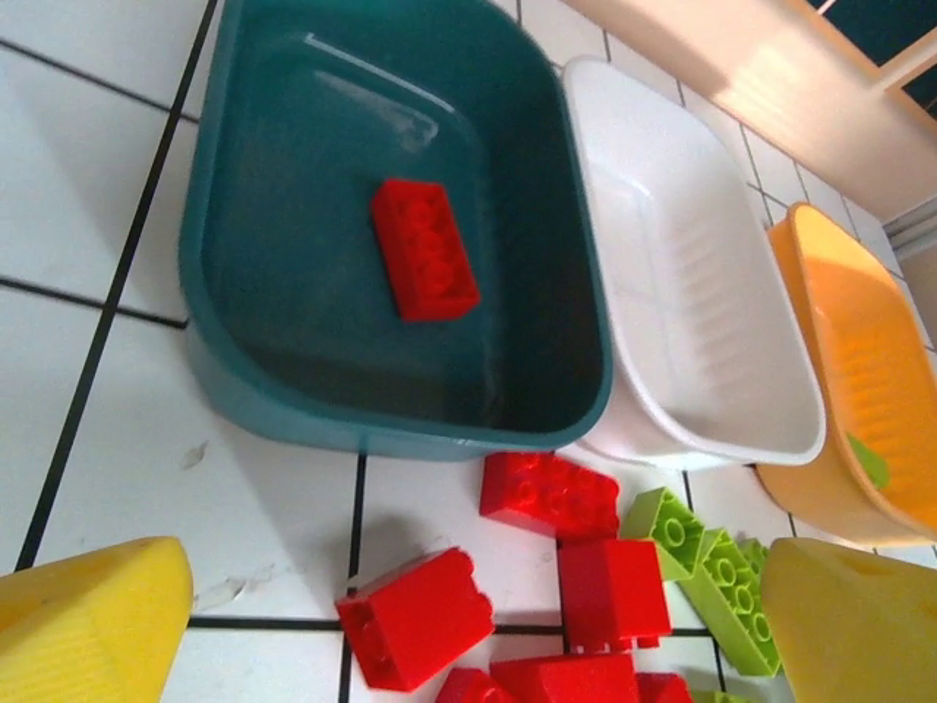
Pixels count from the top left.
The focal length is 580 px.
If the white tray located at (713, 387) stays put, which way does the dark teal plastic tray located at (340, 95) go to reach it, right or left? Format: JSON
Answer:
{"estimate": "right"}
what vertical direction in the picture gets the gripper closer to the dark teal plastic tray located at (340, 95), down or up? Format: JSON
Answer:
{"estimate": "up"}
